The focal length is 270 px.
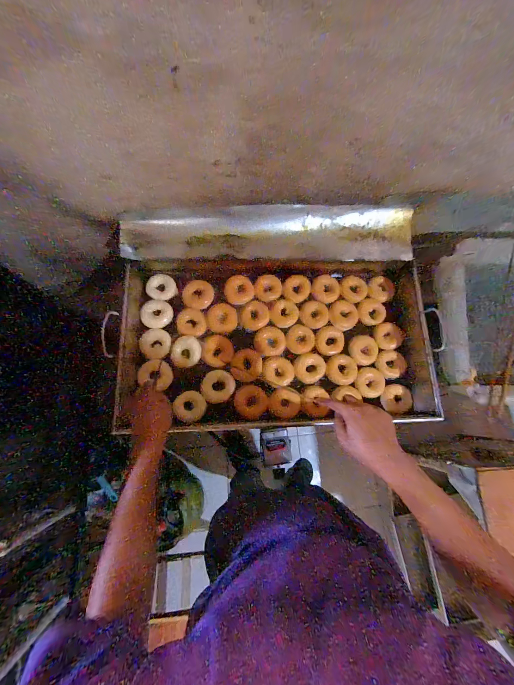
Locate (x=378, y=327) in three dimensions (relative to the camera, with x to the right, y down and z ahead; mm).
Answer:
(388, -49, 862)

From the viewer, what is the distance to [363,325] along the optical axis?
2.851 ft

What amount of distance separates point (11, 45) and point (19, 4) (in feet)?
0.197

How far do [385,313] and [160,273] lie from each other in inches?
28.33

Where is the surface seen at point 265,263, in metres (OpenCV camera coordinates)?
(0.027, -0.246, 0.841)

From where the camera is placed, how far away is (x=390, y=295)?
0.868 meters

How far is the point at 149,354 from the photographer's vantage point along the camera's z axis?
0.764 metres

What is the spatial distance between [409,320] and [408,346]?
0.081 metres

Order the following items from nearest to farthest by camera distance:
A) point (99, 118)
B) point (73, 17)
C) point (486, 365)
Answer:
point (73, 17), point (99, 118), point (486, 365)

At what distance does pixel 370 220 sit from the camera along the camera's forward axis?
0.789 metres

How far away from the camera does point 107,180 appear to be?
65.3 cm

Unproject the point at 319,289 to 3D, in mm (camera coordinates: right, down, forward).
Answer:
(203, -170, 870)

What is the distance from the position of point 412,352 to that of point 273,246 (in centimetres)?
53.0

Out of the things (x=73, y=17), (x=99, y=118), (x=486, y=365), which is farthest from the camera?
(x=486, y=365)

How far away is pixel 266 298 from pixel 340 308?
240 millimetres

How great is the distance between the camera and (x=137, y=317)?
2.556 ft

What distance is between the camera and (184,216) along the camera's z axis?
765mm

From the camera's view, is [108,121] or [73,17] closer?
[73,17]

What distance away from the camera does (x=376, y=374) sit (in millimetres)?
798

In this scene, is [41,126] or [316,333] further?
[316,333]

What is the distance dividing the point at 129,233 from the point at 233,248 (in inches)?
11.41

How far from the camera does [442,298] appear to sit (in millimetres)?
782

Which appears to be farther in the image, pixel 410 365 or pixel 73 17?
pixel 410 365
